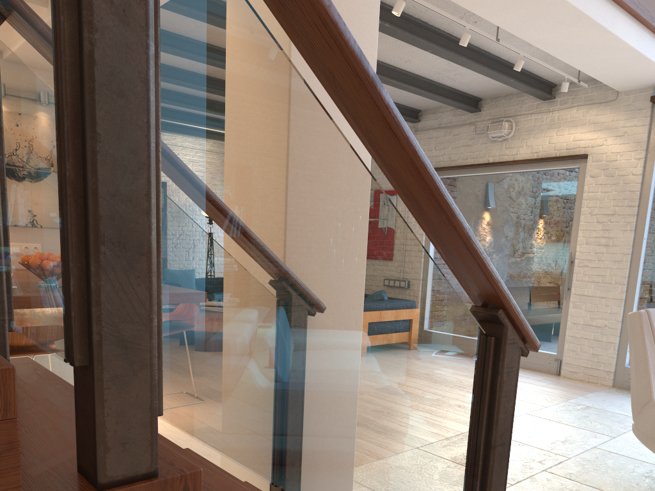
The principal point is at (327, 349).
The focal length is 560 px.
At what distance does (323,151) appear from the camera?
98 cm

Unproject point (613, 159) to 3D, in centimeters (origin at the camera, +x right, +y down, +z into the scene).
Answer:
(280, -186, 545)

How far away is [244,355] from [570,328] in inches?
224

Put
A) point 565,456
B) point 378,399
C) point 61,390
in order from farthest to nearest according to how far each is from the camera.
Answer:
point 565,456
point 61,390
point 378,399

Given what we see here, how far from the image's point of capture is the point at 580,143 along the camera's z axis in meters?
5.68

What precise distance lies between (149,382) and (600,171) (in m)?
5.90

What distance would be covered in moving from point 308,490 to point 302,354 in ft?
0.90

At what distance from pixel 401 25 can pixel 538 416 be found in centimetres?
324

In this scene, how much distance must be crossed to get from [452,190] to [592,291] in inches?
87.1

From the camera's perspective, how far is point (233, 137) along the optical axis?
2.81 ft

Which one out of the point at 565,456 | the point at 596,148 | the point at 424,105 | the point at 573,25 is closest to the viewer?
the point at 565,456

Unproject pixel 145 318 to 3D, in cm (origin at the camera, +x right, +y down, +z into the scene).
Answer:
(-25, -4, 77)

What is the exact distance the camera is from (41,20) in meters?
0.67

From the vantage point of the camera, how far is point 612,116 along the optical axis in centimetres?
543

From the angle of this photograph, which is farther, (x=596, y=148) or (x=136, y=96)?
(x=596, y=148)

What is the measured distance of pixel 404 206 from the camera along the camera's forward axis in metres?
7.46

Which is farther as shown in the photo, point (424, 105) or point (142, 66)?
point (424, 105)

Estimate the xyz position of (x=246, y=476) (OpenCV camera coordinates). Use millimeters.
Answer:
(-358, 563, 2468)

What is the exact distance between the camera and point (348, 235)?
1.05 meters

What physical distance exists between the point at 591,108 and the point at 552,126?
41cm

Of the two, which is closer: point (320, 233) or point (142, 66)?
point (142, 66)

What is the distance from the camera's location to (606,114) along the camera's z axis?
17.9 feet

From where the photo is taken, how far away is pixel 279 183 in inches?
36.5
